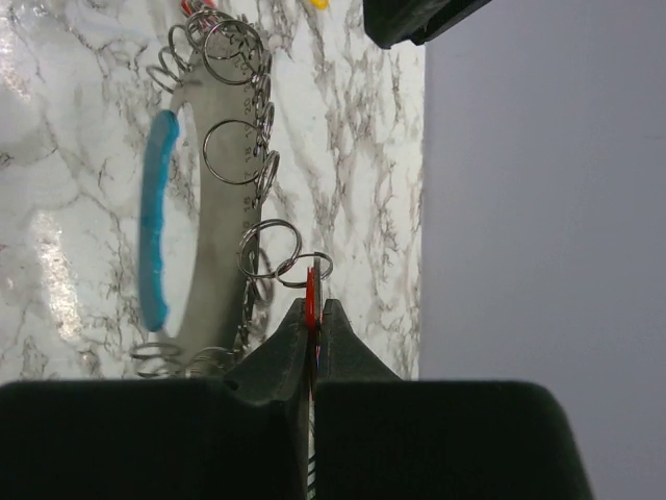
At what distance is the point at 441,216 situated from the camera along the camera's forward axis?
724mm

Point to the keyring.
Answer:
[296, 234]

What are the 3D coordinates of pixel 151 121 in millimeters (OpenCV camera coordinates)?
(-178, -126, 392)

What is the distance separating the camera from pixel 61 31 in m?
0.33

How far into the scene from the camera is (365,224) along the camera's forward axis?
0.64 m

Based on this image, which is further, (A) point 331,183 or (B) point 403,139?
(B) point 403,139

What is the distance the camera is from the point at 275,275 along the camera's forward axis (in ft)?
1.73

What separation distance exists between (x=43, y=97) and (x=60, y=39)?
51mm

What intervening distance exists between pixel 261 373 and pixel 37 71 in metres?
0.37

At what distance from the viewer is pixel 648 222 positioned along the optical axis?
51.5 cm

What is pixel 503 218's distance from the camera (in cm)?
64.7

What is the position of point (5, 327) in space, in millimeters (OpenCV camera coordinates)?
(-274, 63, 336)

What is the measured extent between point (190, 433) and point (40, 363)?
1.371 feet

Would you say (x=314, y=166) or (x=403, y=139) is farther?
(x=403, y=139)

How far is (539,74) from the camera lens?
0.57m

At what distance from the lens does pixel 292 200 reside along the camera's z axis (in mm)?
528

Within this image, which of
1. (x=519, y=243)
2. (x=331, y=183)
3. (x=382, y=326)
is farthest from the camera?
(x=382, y=326)

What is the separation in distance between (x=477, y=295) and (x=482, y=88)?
1.108ft
